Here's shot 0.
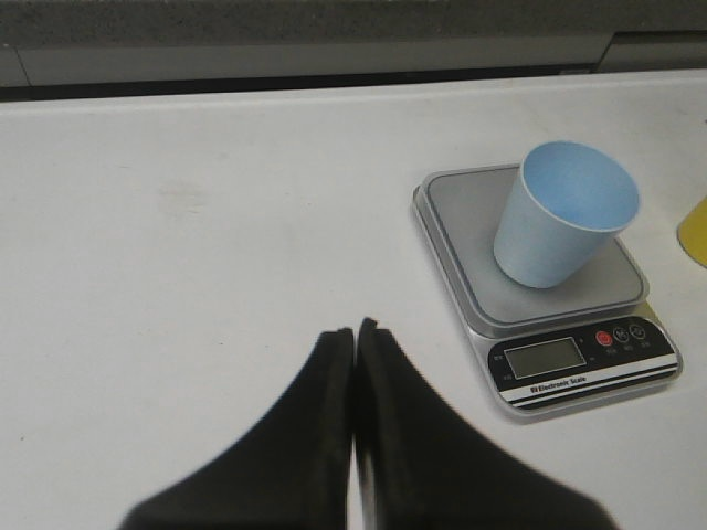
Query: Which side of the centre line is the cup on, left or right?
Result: right
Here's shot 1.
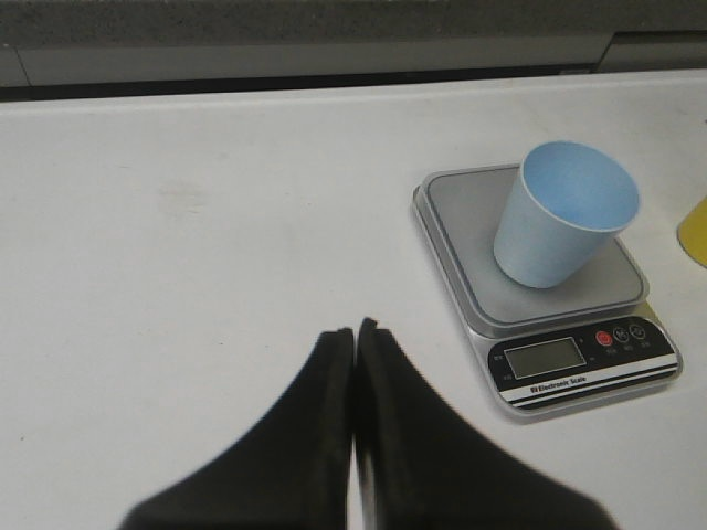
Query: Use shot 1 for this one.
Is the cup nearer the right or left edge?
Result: right
